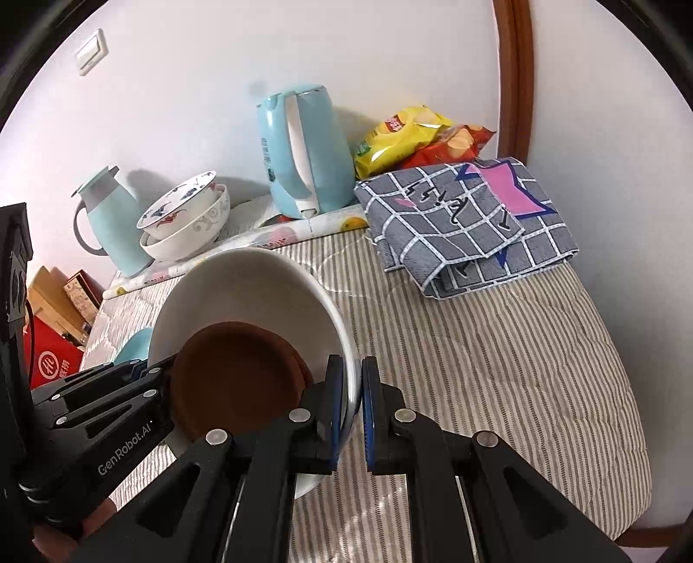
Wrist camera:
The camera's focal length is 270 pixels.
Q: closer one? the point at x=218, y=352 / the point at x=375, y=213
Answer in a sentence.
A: Of the point at x=218, y=352 and the point at x=375, y=213, the camera is closer to the point at x=218, y=352.
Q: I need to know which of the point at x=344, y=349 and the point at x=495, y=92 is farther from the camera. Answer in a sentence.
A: Between the point at x=344, y=349 and the point at x=495, y=92, the more distant from the lens is the point at x=495, y=92.
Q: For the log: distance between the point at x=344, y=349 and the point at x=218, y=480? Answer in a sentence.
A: Going straight from the point at x=344, y=349 to the point at x=218, y=480 covers 2.5 inches.
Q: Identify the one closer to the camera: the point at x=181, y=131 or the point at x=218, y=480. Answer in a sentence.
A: Weighing the point at x=181, y=131 against the point at x=218, y=480 for camera distance, the nearer is the point at x=218, y=480.
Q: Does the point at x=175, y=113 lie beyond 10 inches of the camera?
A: Yes.
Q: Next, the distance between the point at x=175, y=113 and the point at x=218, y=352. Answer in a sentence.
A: The point at x=175, y=113 and the point at x=218, y=352 sit about 20.5 inches from each other.
